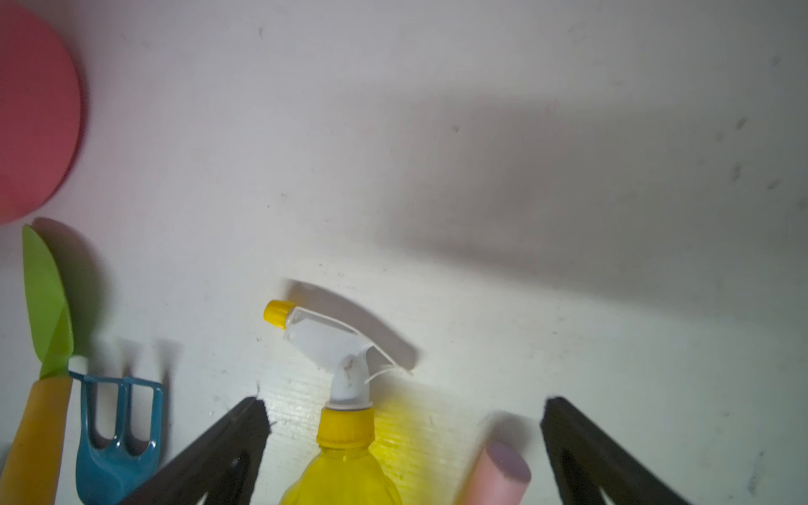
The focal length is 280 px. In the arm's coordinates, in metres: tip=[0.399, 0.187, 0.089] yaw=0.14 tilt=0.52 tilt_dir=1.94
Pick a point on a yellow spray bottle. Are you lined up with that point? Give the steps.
Yellow spray bottle: at (343, 476)
Where the gripper would land: (423, 345)
Error right in the image ≈ -0.039 m
Error up in the image ≈ -0.056 m
Image right, in the arm's axes = (cos(yaw), sin(yaw)) = (cos(0.14), sin(0.14)) = (0.990, 0.140)
Image up, in the arm's axes = (-sin(yaw), cos(yaw)) = (-0.140, 0.990)
Move = error right × image right + error up × image up = -0.039 × (0.990, 0.140) + (-0.056) × (-0.140, 0.990) = (-0.031, -0.061) m
Target = tip + move = (0.399, 0.187) + (-0.031, -0.061) = (0.368, 0.126) m
Distance to move = √((-0.031)² + (-0.061)²) = 0.068 m
Lined up (within 0.02 m)? 0.068 ≥ 0.02, so no
